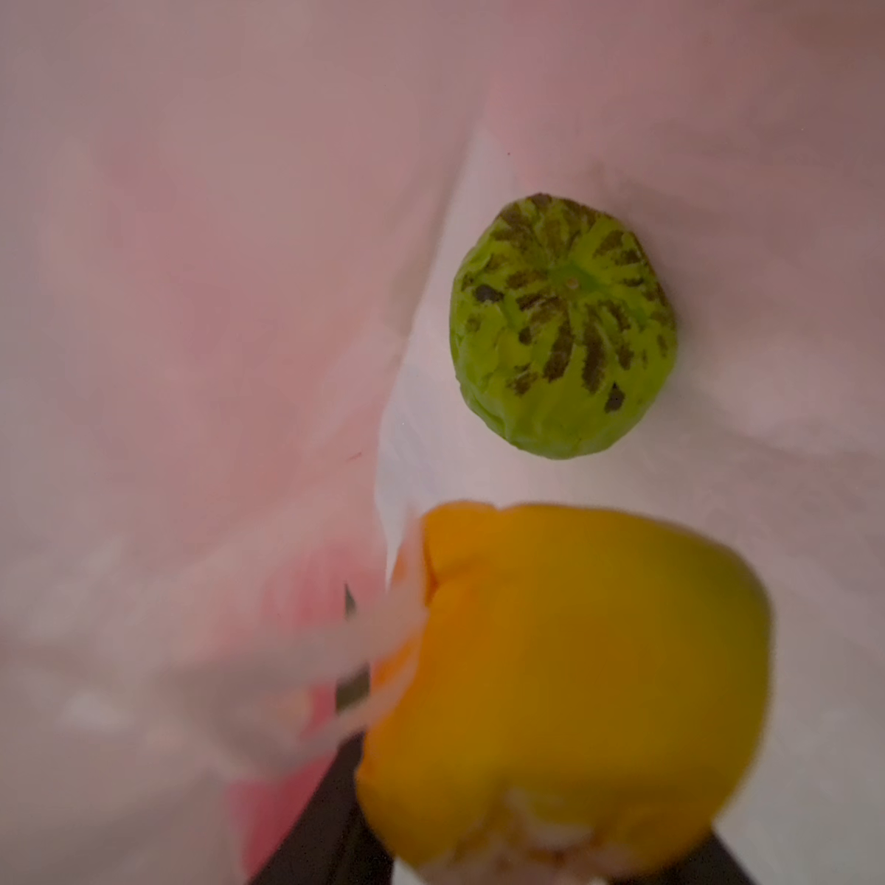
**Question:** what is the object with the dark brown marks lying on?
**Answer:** it's lying on the pale, thin plastic bag material.

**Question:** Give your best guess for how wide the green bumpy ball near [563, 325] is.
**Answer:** About 2.4 in.

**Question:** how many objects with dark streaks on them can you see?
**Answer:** just one

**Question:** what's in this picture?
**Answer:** a gripper is holding a yellow-orange pepper-like object inside a pale pinkish plastic bag, with a wrinkled green round thing with dark brown marks nearby.

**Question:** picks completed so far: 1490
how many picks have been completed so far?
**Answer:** 1490 picks

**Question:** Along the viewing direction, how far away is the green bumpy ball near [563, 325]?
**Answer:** About 4.7 in.

